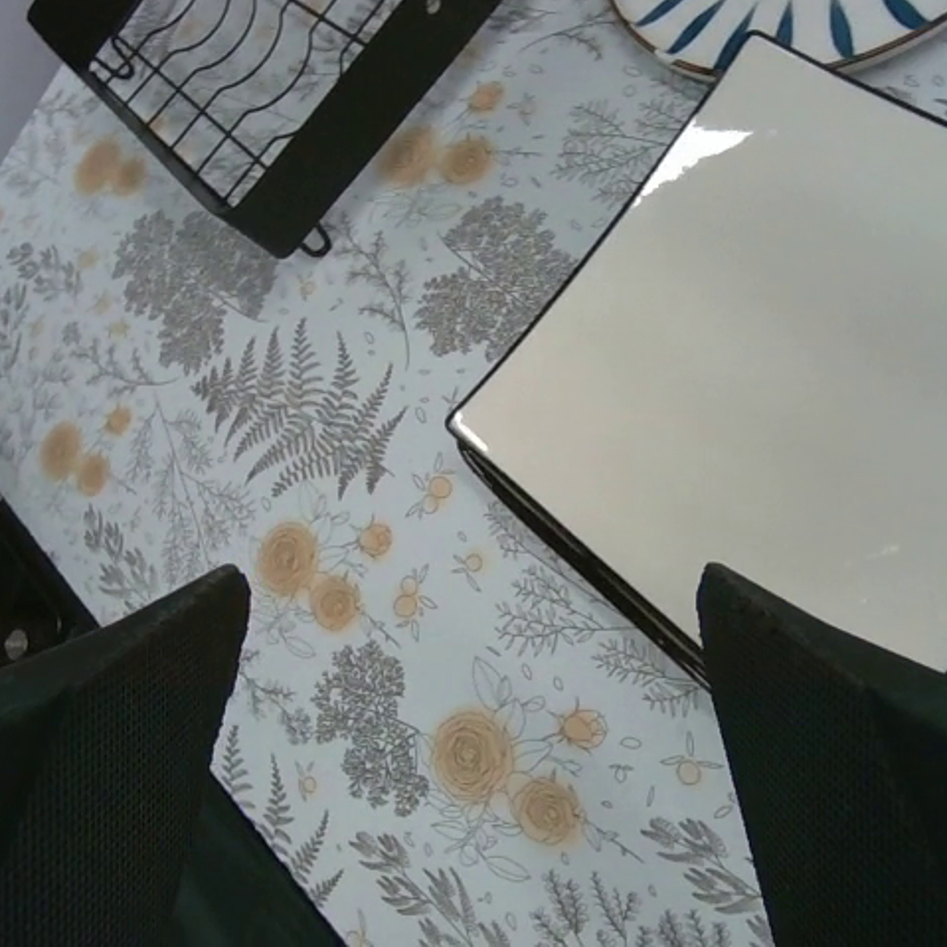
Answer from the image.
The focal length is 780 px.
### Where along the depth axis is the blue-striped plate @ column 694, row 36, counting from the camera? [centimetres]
36.9 centimeters

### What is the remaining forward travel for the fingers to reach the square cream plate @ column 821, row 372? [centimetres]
15.6 centimeters

